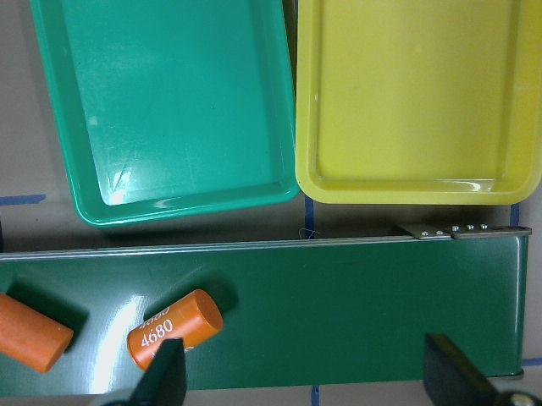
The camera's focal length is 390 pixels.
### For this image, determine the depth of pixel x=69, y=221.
Its depth is about 0.453 meters.

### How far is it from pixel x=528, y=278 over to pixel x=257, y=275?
They're about 0.327 meters apart.

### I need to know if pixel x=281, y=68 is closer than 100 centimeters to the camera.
yes

